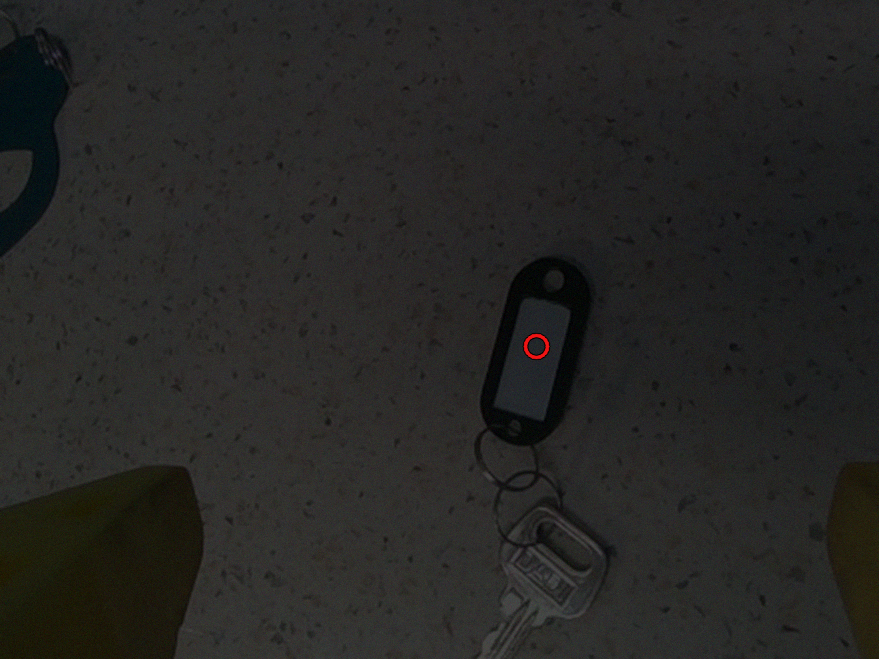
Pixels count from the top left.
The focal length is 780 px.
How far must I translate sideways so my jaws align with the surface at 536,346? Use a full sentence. The TCP must translate sideways to align with the surface at 536,346, by 7 mm right.
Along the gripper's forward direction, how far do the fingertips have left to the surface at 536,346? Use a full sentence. The surface at 536,346 lies ahead of the gripper tips, along the gripper axis, by 98 mm.
